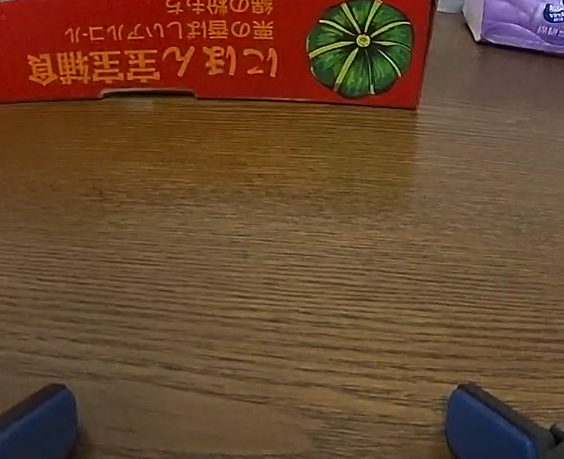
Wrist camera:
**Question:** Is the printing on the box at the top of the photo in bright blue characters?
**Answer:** No, the characters are yellow-orange.

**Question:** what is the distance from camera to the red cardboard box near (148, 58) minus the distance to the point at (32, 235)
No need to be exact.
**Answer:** Around 10 cm deeper.

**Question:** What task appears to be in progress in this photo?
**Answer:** The open gripper appears to be positioned over the table, possibly to approach the box, although the exact task is not clear.

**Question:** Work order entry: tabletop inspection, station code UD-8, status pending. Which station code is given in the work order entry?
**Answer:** The station code given is UD-8.

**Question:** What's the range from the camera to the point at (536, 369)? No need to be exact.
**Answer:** It's about 17 cm away.

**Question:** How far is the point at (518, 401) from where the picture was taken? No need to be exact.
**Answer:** Somewhere near 16 cm.

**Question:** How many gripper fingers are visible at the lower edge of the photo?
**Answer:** Two gripper fingers are visible.

